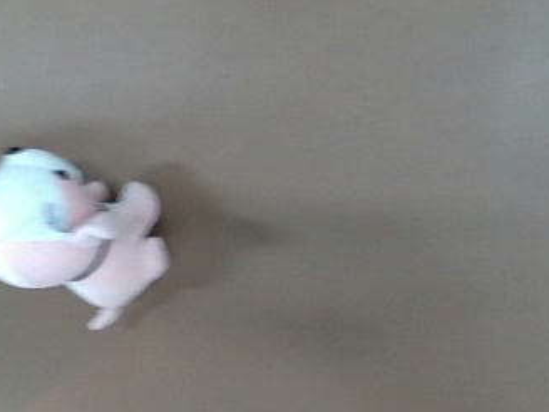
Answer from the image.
> So is pixel (333, 210) further from the camera than 1300 mm, would you say?
No
> i need the depth for pixel (429, 397)
I need it in millimeters.
Approximately 557 mm
> Is pixel (392, 220) less than 200 mm from the camera?
No
> What's the depth of pixel (464, 57) in this frame (millimeters)?
Approximately 519 mm
